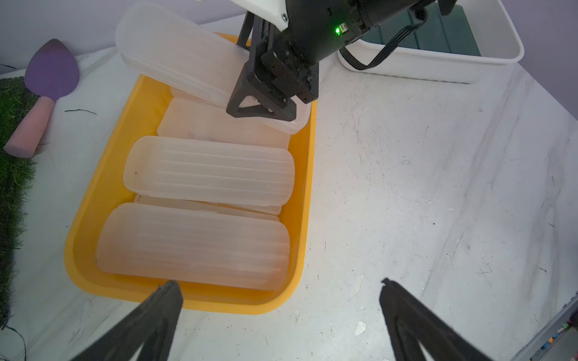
**by how far is the held case located at (x=174, y=53) above or below the gripper axis in the wrist cam image
(Unit: meters)**
up: 0.102 m

**sideways offset the held case located at (x=174, y=53) vs gripper
(Unit: meters)**
left: 0.122 m

**how far do the fingers have to go forward to get to the held case located at (x=174, y=53)
(Unit: meters)**
~0.198 m

